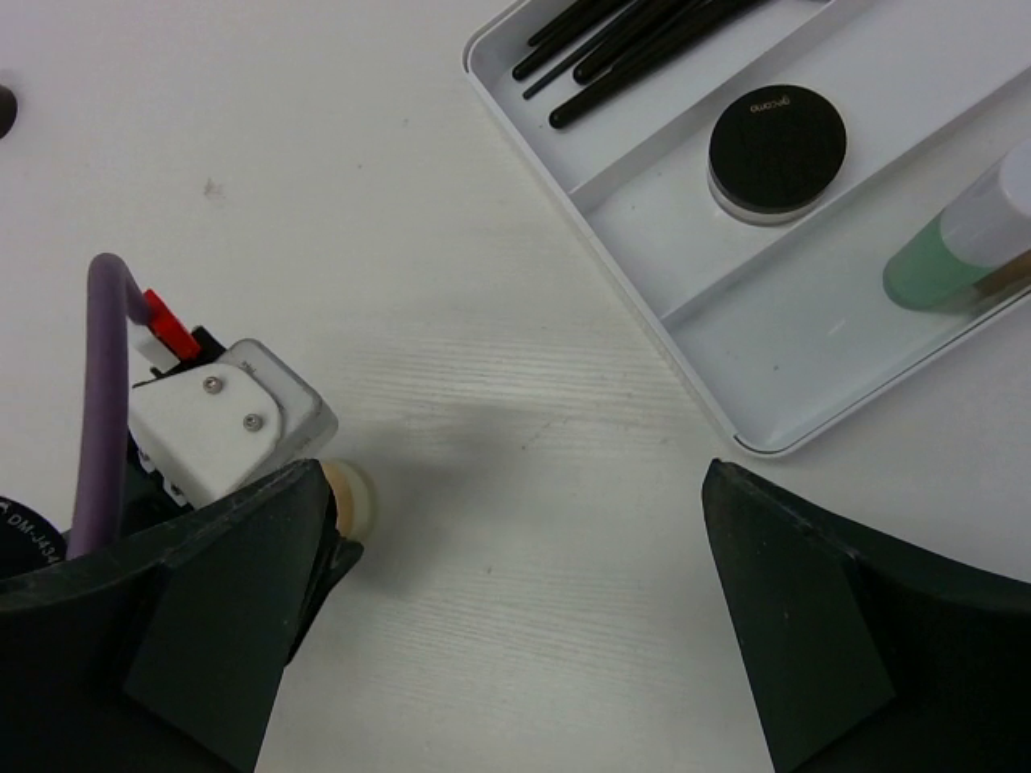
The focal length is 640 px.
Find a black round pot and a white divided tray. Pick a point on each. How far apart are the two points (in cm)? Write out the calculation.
Black round pot: pixel (777, 147), depth: about 29.9 cm
White divided tray: pixel (804, 321), depth: about 31.3 cm
Difference in the image plane: about 8.4 cm
Depth difference = 31.3 - 29.9 = 1.4 cm
Straight-line distance = sqrt(difference in the image plane^2 + depth difference^2) = sqrt(8.4^2 + 1.4^2) = 8.5 cm
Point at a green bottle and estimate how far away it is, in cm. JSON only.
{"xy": [948, 256], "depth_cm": 24.1}
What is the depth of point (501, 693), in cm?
33.2
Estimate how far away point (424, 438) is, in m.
0.359
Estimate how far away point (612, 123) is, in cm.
35.0
